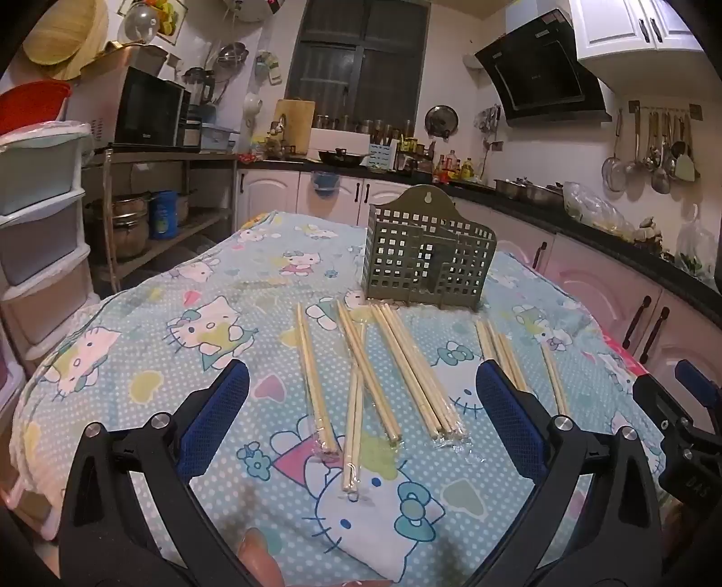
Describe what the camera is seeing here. A kitchen seen past black gripper fingers with blue pads, with wrapped chopsticks and a green perforated basket on a table covered in a Hello Kitty cloth.
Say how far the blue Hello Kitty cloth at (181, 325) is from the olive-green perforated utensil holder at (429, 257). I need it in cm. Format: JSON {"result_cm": 32.1}
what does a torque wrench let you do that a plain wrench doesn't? It lets you tighten a fastener to a specific torque.
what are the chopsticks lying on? the Hello Kitty tablecloth
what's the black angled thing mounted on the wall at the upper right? It's a range hood.
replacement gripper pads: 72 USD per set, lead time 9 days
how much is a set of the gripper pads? 72 USD
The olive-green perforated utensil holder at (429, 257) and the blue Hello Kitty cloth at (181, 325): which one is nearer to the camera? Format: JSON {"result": "blue Hello Kitty cloth"}
